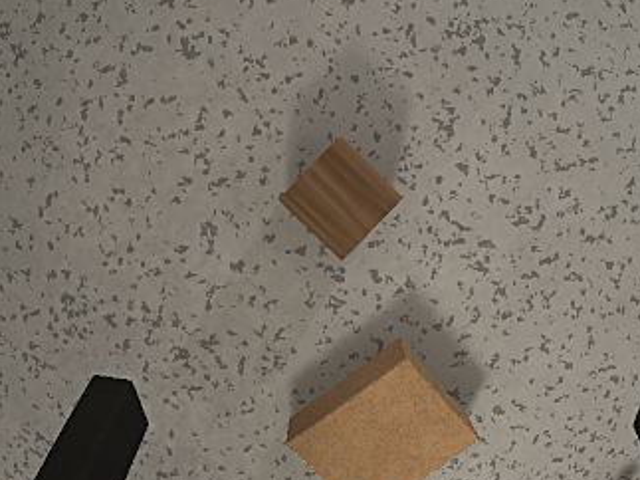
Tell me the distance from the viewpoint to the box at 381,429. In inches, please. A rough figure will do.
10
Tell me the distance from the viewpoint to the block at 339,199. In inches, please. A rough figure will do.
9
what is distance of the spot at 131,72 to the camera
In inches, please. A rough figure will do.
10
What's the length of the vector from the box at 381,429 to the block at 339,199? In inches, please. A rough figure will do.
4
What's the range from the camera to the spot at 143,203? In inches, please. A rough figure will do.
11
How far from the camera would you say the spot at 125,147 is? In inches, please. A rough figure will do.
11
I want to know how far the spot at 407,86 is from the camera. In inches, please. A rough figure will do.
10
